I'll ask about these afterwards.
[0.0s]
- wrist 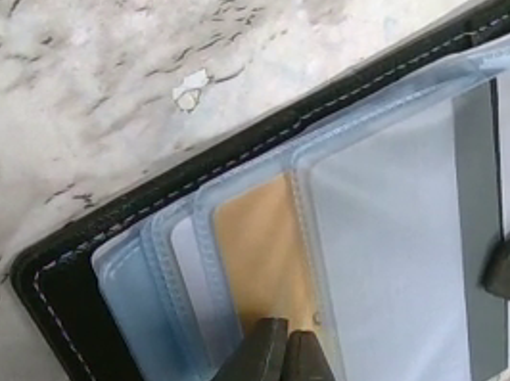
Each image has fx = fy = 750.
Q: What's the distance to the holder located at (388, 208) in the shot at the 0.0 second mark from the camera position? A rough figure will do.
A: approximately 15 centimeters
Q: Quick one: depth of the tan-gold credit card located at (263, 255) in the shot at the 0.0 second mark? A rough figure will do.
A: approximately 14 centimeters
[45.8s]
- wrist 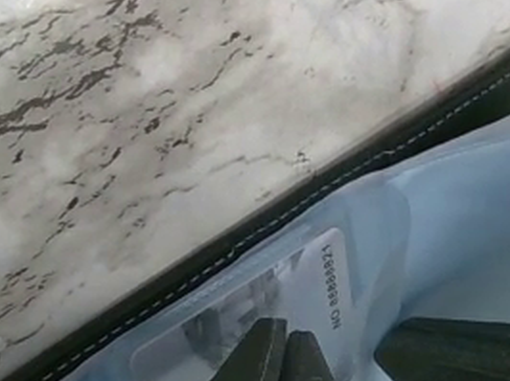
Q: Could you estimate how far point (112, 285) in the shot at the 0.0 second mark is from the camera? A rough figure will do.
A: approximately 13 centimeters
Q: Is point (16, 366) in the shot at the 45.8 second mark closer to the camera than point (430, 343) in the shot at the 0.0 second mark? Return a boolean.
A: true
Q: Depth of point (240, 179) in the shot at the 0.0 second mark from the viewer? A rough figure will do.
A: approximately 14 centimeters
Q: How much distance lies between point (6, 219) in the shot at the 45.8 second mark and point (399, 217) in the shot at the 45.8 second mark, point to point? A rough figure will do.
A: approximately 9 centimeters
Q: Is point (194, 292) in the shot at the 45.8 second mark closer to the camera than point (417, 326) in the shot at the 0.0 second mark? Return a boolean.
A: true
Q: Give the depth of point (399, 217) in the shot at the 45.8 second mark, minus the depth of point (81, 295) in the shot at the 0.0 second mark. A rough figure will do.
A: 4 centimeters
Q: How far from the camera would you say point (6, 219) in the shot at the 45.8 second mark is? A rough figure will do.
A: approximately 13 centimeters
